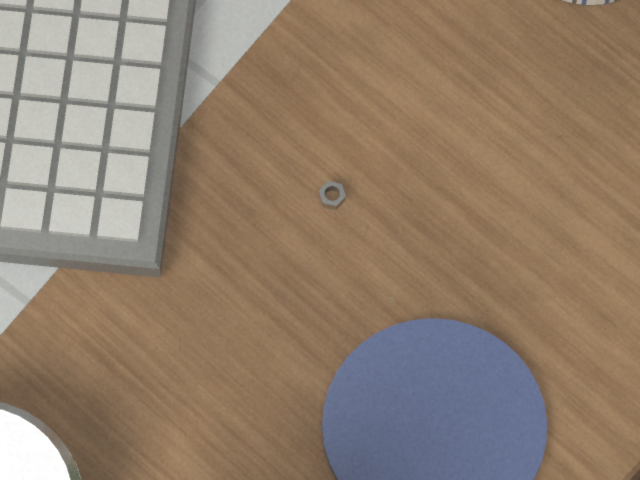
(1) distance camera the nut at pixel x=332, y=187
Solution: 114.6 cm
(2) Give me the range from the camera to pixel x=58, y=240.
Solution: 112.5 cm
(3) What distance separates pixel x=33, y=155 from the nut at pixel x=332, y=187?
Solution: 11.9 cm
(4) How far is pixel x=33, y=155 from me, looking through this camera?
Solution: 113.4 cm
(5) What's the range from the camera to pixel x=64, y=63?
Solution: 114.8 cm
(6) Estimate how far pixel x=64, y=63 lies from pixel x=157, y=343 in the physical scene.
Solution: 11.9 cm
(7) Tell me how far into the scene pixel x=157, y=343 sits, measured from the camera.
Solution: 112.6 cm
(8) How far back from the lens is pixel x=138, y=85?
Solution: 114.5 cm
